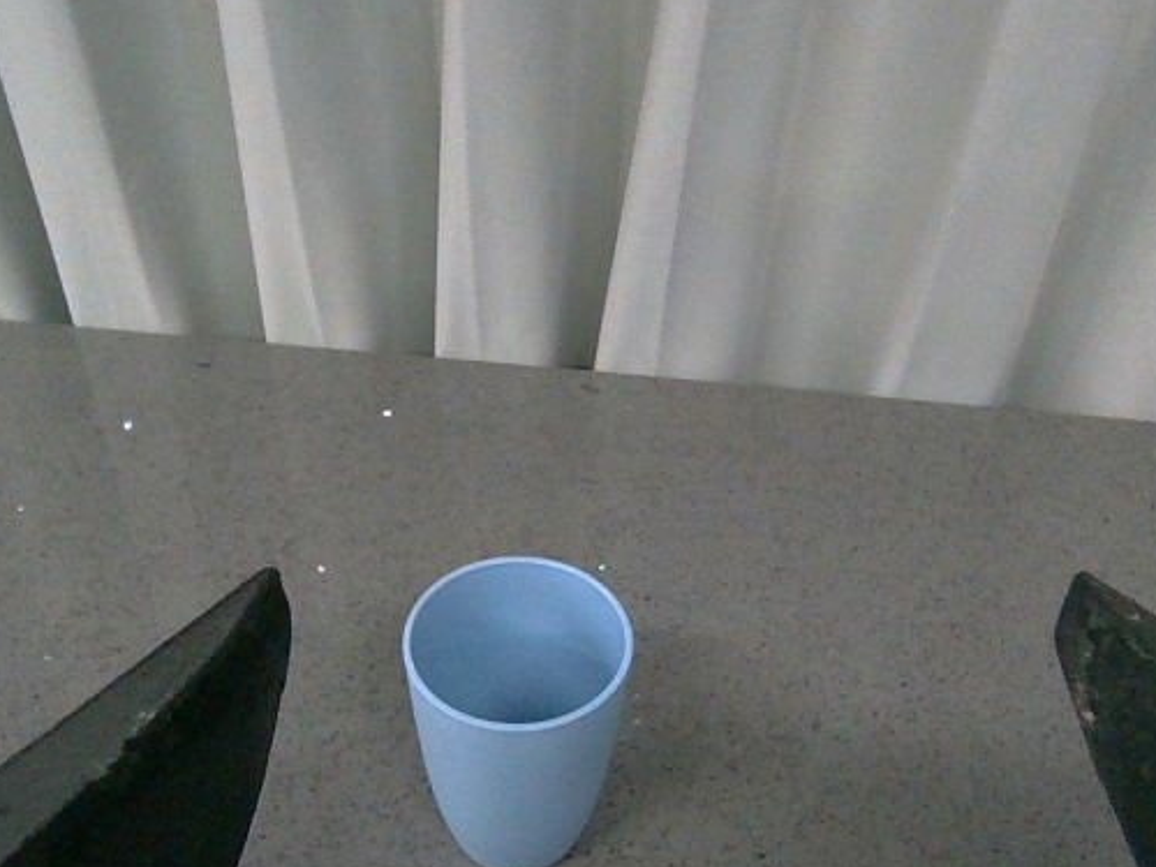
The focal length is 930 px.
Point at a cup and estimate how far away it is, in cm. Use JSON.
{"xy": [516, 646], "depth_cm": 36.8}
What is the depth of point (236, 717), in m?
0.086
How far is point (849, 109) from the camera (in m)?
0.564
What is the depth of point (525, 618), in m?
0.362
